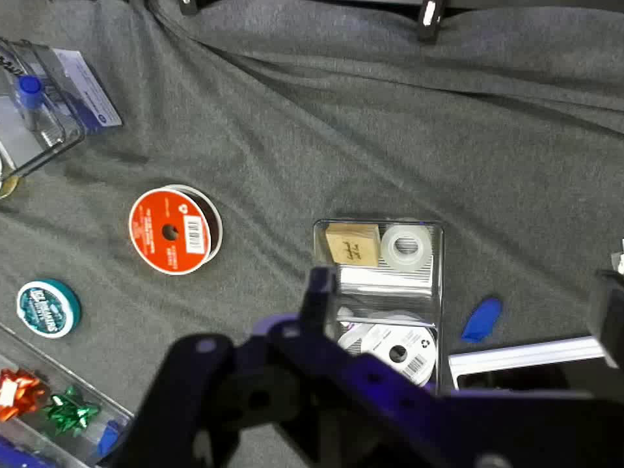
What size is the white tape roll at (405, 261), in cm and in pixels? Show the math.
Physical size ≈ 5.3 cm
Edges: (381, 248), (431, 248)
Apparent size = 431 - 381 = 50 px
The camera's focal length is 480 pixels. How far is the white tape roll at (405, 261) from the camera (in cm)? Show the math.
Depth = focal length * physical size / apparent size = 480 * 5.3 / 50 = 50.9 cm
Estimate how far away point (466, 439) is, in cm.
7.3
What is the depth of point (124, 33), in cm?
50.3
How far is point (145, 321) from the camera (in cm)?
60.8
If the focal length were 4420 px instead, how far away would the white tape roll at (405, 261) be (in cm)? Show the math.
Depth = focal length * physical size / apparent size = 4420 * 5.3 / 50 = 468.5 cm
